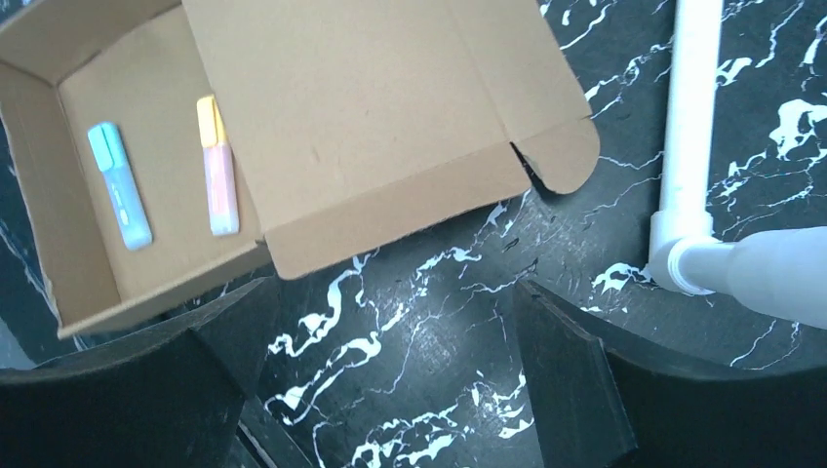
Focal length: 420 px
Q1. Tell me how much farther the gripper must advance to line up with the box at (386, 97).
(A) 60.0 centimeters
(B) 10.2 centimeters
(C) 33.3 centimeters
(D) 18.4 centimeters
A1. D

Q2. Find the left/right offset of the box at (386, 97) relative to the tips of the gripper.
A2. 0.9 centimeters left

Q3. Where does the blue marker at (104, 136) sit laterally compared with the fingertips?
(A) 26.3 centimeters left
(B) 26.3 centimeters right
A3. A

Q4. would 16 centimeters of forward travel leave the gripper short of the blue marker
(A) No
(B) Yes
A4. B

